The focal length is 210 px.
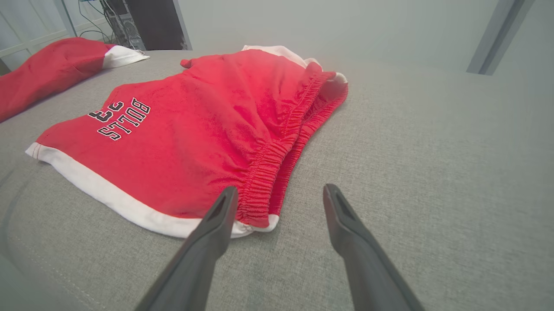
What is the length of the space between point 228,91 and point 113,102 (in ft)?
0.491

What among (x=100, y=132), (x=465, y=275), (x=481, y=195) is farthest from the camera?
(x=100, y=132)

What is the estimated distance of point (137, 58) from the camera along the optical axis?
1.412 ft

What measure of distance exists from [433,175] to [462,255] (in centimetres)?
6.0

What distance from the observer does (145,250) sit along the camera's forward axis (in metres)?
0.160

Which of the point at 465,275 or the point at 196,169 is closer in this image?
the point at 465,275

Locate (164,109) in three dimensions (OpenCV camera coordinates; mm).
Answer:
(-131, -74, 246)

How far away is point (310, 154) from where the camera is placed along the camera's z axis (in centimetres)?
19.4

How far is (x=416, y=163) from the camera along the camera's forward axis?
0.166m

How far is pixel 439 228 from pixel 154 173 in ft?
0.738

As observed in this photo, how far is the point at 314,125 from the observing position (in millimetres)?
215

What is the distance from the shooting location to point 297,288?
123 millimetres

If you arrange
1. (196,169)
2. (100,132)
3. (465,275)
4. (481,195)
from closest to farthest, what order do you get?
(465,275)
(481,195)
(196,169)
(100,132)

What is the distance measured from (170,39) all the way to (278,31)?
951mm

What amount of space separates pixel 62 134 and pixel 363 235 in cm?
31.5

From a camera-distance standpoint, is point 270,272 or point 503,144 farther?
point 503,144

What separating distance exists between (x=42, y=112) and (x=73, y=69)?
103mm

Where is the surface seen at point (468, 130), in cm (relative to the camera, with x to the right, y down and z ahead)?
(17.0, -3.8, 18.4)

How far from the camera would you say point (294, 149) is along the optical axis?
0.627 ft

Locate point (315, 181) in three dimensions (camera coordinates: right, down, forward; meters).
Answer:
(0.031, 0.007, 0.172)

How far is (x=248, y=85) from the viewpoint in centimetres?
23.3

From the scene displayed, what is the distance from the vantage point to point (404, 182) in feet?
0.511

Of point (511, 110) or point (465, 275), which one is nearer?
point (465, 275)
